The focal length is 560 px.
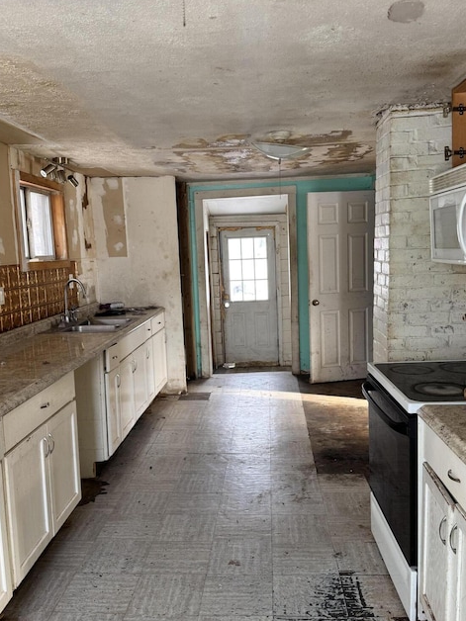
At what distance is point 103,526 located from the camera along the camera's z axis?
297 centimetres

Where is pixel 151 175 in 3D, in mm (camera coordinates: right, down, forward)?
(-784, -1302, 5477)

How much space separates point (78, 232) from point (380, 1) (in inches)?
149

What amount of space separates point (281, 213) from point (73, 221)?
312 cm

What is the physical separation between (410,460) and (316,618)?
0.75 meters

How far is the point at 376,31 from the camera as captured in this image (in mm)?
2015

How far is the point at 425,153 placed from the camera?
2.96 m

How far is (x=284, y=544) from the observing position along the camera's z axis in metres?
2.71

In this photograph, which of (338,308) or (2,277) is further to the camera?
(338,308)

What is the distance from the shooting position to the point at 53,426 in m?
2.64

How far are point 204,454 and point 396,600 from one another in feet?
6.46

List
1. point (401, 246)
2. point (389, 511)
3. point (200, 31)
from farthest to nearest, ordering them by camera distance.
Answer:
point (401, 246)
point (389, 511)
point (200, 31)

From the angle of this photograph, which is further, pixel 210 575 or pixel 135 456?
pixel 135 456

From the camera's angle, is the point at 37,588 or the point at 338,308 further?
the point at 338,308

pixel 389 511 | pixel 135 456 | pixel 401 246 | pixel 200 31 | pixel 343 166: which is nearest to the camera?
pixel 200 31

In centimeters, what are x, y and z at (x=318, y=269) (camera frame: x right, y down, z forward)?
(87, -42, 576)

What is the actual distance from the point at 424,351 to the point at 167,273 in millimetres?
3172

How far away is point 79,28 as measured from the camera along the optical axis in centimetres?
188

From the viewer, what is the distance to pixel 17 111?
115 inches

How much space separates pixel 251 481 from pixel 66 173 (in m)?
2.95

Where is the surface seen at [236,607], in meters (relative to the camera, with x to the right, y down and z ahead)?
(0.02, 1.21, 2.24)

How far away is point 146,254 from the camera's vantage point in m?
5.62

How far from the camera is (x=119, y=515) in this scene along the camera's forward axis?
10.1ft
